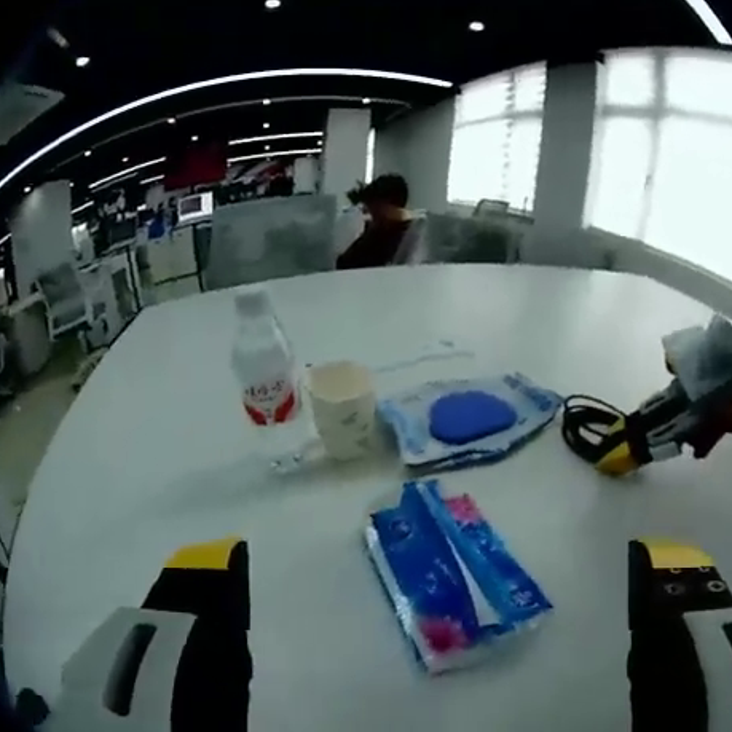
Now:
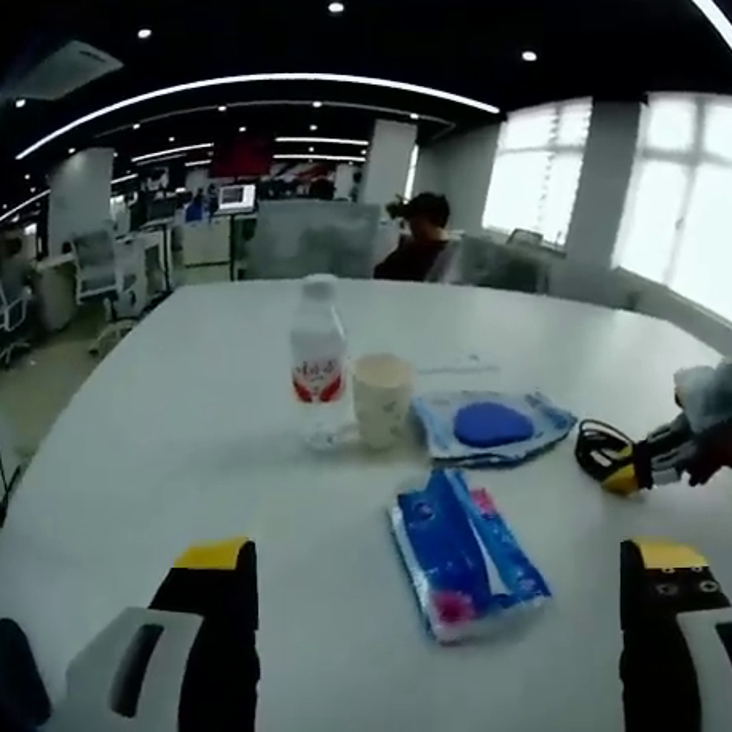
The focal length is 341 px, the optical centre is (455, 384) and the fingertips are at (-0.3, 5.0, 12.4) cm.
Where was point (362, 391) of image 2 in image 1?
[319, 406]
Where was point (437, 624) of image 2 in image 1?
[427, 654]
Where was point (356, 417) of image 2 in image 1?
[318, 432]
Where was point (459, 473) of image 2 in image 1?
[432, 484]
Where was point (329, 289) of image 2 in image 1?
[265, 302]
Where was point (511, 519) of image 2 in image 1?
[498, 523]
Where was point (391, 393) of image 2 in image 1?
[349, 405]
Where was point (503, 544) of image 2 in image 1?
[492, 555]
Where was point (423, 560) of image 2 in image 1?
[404, 585]
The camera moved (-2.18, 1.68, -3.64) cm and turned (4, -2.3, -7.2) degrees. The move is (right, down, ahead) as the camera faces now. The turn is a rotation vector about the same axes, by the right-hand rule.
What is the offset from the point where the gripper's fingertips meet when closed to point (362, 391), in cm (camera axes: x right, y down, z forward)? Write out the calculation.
In image 1: (319, 406)
Lens distortion: too large to triangulate
Depth: about 33.3 cm
Right of the camera: about -9.3 cm
Down from the camera: about 0.7 cm
Offset = (right, down, depth) - fingertips = (-9.3, 0.7, 33.3) - (-0.3, 5.0, 12.4) = (-9.0, -4.3, 20.9) cm
Between the fingers? no
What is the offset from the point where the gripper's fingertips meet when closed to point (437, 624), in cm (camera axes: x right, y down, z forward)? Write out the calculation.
In image 1: (427, 654)
Lens distortion: too large to triangulate
Depth: about 19.9 cm
Right of the camera: about -1.3 cm
Down from the camera: about 17.2 cm
Offset = (right, down, depth) - fingertips = (-1.3, 17.2, 19.9) - (-0.3, 5.0, 12.4) = (-1.0, 12.2, 7.5) cm
Between the fingers? no
